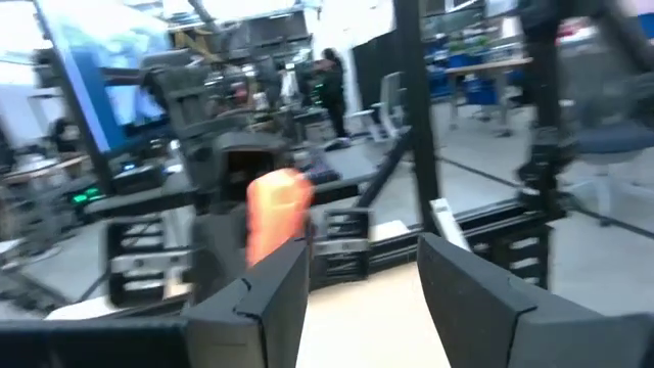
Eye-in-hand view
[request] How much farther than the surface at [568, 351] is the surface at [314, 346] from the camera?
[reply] 1.3 feet.
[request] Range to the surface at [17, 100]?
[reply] 13.2 feet.
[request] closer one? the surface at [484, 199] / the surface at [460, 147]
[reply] The surface at [484, 199].
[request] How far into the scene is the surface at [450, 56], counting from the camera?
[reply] 15.6 feet.
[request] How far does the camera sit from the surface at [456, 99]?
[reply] 16.6 feet.
